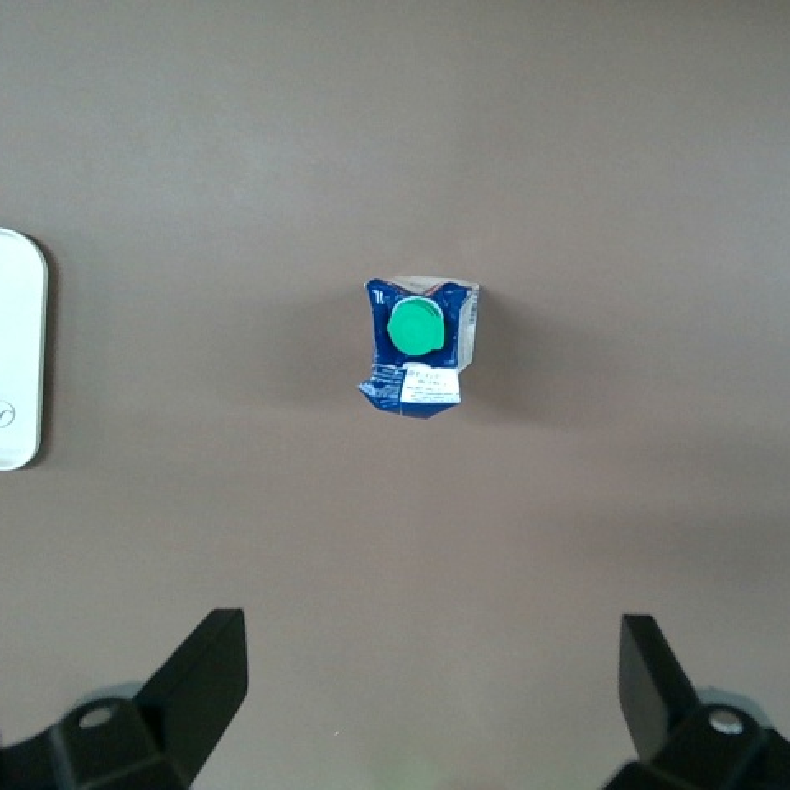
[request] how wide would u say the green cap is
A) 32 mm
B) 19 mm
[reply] A) 32 mm
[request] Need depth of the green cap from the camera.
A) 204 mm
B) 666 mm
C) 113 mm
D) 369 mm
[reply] D) 369 mm
